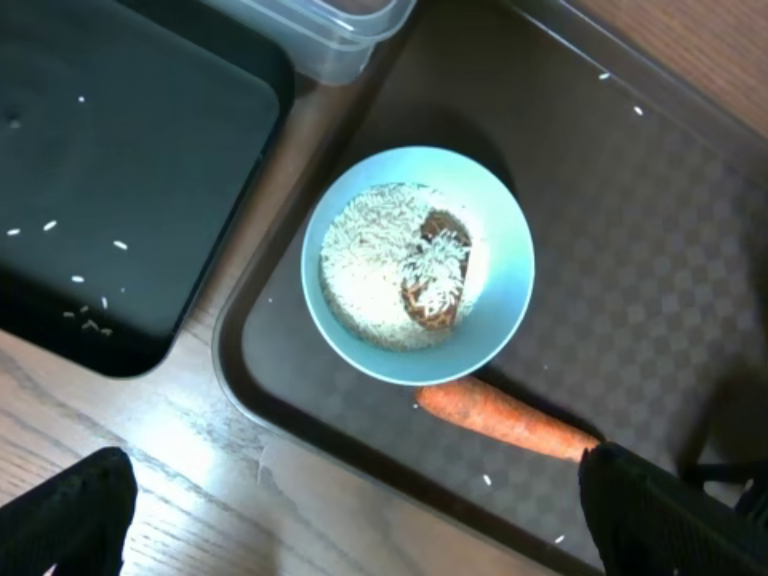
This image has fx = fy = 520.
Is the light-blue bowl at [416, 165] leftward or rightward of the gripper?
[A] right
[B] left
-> [A] right
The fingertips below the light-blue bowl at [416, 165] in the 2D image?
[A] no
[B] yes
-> [B] yes
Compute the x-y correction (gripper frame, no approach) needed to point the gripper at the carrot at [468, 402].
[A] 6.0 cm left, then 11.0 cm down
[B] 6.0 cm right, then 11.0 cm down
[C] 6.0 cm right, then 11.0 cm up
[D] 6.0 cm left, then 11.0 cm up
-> [B] 6.0 cm right, then 11.0 cm down
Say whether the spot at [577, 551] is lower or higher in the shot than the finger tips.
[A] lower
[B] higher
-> [A] lower
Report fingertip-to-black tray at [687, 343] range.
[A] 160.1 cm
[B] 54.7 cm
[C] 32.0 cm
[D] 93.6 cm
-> [C] 32.0 cm
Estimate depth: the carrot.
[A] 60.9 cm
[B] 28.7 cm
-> [B] 28.7 cm
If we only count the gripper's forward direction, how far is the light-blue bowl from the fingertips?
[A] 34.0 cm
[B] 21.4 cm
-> [B] 21.4 cm
